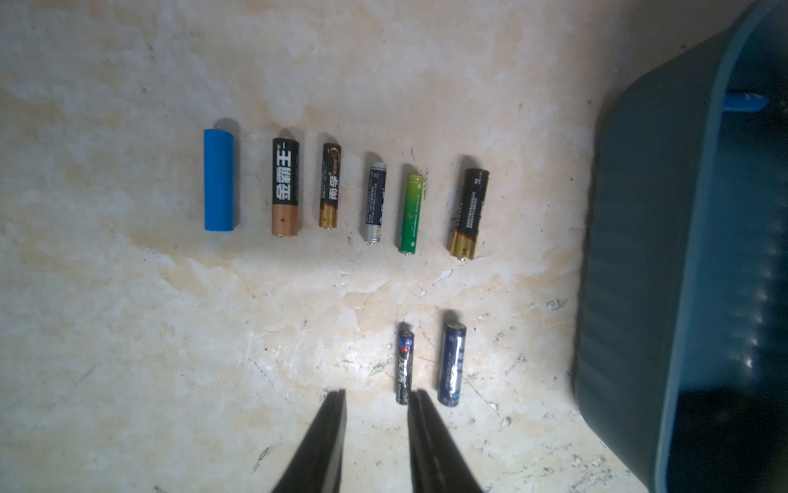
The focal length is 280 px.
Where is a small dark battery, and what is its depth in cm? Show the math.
Position in the image: (406, 336)
Edge pixels: (402, 404), (406, 330)
Size in the image = √((406 - 402)² + (404 - 330)²) = 74 px
True size ≈ 4.3 cm
Depth = focal length × true size / size in the image = 280 × 4.3 / 74 = 16.3 cm
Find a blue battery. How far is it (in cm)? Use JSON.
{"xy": [217, 139], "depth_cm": 14.0}
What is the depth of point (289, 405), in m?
0.17
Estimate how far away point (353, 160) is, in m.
0.16
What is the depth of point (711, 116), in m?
0.10
